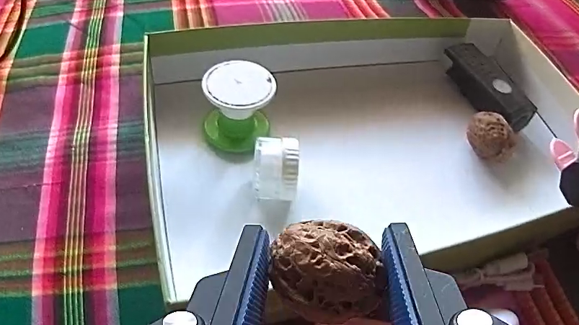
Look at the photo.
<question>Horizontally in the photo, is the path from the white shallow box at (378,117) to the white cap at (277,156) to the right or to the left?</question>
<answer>left</answer>
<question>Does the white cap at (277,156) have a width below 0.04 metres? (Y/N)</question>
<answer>Y</answer>
